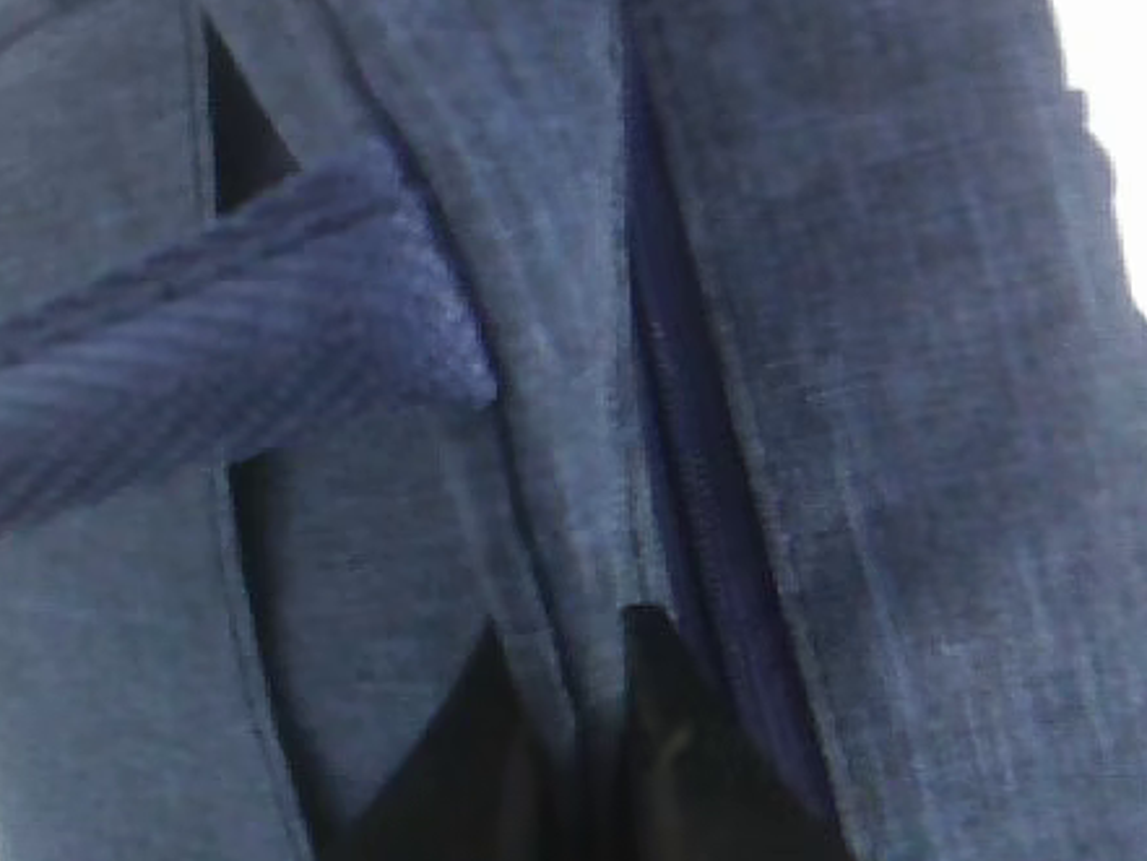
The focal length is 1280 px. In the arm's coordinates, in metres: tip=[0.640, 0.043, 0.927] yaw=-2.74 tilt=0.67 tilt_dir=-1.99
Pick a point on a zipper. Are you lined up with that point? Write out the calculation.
Zipper: at (669, 303)
Where the gripper would land if lowered vertically: (164, 580)
Error right in the picture ≈ 0.003 m
Error up in the picture ≈ 0.040 m
Picture right, in the arm's axes = (cos(yaw), sin(yaw)) = (cos(-2.74), sin(-2.74)) = (-0.920, -0.391)
Picture up, in the arm's axes = (-sin(yaw), cos(yaw)) = (0.391, -0.920)
Move = error right · picture right + error up · picture up = 0.003 · (-0.920, -0.391) + 0.040 · (0.391, -0.920) = (0.013, -0.038) m
New position = tip + move = (0.640, 0.043) + (0.013, -0.038) = (0.653, 0.005) m
Distance to move = √(0.013² + (-0.038)²) = 0.040 m
Lined up (within 0.02 m)? 0.040 ≥ 0.02, so no
